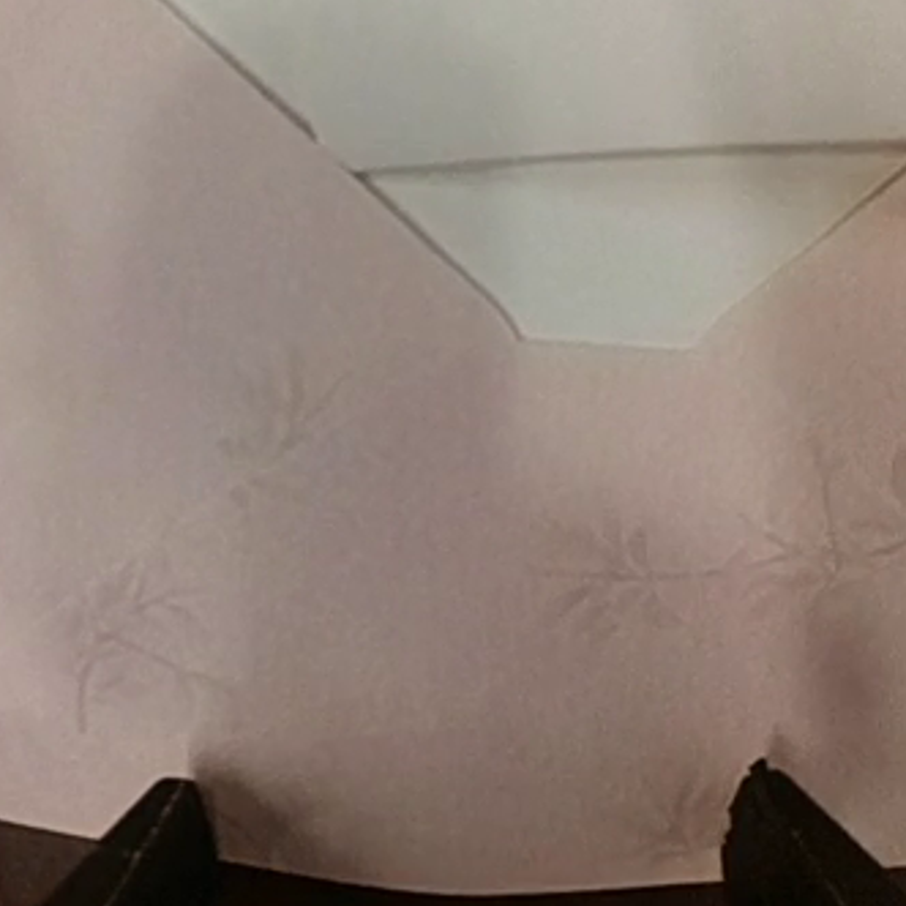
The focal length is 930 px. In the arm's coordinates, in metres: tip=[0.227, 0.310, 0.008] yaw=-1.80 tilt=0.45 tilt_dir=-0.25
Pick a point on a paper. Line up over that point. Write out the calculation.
Paper: pixel (470, 601)
Spot straight below the gripper: (470, 827)
Offset right in the image: about 0.000 m
Offset up in the image: about 0.027 m
Image right, in the arm's axes = (cos(yaw), sin(yaw)) = (cos(-1.80), sin(-1.80)) = (-0.227, -0.974)
Image up, in the arm's axes = (-sin(yaw), cos(yaw)) = (0.974, -0.227)
Move = offset right * image right + offset up * image up = 0.000 * (-0.227, -0.974) + 0.027 * (0.974, -0.227) = (0.026, -0.006) m
Target = tip + move = (0.227, 0.310) + (0.026, -0.006) = (0.253, 0.304) m
Distance to move = sqrt(0.026^2 + (-0.006)^2) = 0.027 m
Already lined up (within 0.02 m)? 0.027 >= 0.02, so no
